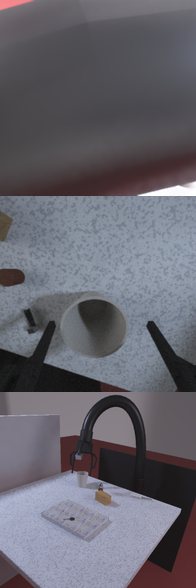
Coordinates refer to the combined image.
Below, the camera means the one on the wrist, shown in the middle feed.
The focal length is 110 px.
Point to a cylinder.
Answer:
(10,277)

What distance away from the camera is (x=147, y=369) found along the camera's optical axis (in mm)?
233

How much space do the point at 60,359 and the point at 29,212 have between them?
26.3 cm

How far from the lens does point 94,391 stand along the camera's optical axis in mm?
562

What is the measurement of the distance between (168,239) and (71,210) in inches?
6.10

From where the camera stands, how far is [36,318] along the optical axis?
0.643 feet

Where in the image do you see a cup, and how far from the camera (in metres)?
(94, 325), 0.173 metres

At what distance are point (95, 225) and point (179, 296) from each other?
18.6cm

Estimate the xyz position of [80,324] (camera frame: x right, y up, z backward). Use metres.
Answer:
(-0.027, -0.046, -0.162)

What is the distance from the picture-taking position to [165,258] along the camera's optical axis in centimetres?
18.5

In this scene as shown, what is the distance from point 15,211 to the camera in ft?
0.518

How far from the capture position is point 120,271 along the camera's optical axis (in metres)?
0.186

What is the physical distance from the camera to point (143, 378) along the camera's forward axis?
0.239m

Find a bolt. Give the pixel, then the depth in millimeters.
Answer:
[30, 322], 182 millimeters

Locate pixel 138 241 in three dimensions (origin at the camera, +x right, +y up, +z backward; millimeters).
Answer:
(62, 81, -177)

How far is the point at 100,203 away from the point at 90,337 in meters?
0.193

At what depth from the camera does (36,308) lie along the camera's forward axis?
0.192 m
